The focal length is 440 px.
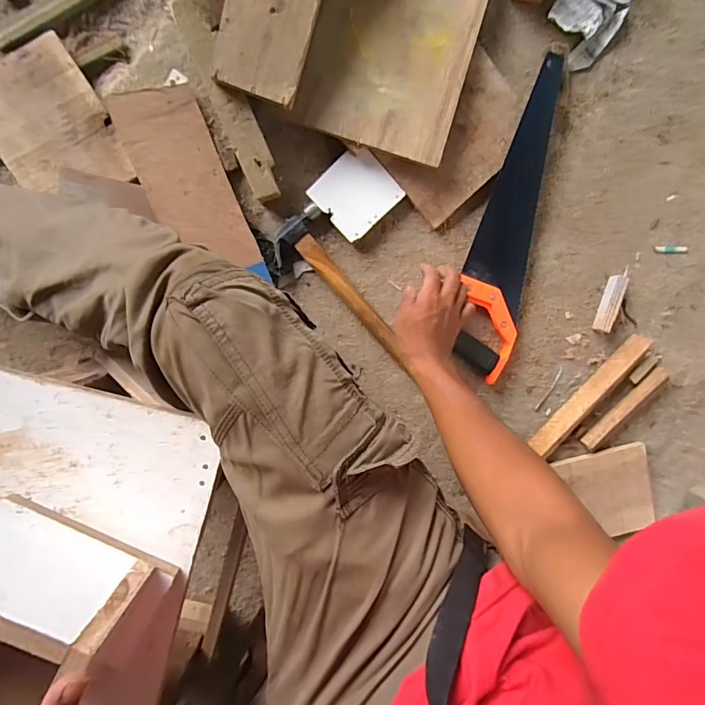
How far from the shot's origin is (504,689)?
314mm

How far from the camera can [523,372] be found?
2.226 ft

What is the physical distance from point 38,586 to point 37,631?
38 mm

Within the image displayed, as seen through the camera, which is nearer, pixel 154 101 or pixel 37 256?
pixel 37 256

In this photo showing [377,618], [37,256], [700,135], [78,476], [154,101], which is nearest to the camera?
[377,618]

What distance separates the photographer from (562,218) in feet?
2.15

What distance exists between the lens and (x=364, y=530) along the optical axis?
1.127 feet

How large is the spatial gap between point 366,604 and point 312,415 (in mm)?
155

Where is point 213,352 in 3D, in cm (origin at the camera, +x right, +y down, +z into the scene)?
(-10.4, 0.1, 33.1)

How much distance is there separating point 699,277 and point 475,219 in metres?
0.37

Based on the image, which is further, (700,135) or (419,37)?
(700,135)

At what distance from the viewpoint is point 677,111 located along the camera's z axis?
2.124ft

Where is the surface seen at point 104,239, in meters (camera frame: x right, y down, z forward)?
(-0.226, -0.102, 0.409)

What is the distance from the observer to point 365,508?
0.35 m

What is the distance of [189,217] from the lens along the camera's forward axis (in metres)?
0.58

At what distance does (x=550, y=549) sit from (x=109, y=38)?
79.2cm

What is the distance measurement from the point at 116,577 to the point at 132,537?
0.04 metres

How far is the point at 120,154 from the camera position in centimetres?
59.3

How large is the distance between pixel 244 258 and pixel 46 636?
1.457 feet

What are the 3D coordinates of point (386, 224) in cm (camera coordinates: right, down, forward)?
(4.9, -18.5, 64.4)

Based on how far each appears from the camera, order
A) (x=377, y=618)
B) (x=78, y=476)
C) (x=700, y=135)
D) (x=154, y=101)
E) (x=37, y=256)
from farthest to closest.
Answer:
(x=700, y=135), (x=154, y=101), (x=37, y=256), (x=78, y=476), (x=377, y=618)

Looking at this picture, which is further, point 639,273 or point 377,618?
point 639,273

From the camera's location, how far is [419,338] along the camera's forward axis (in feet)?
1.79
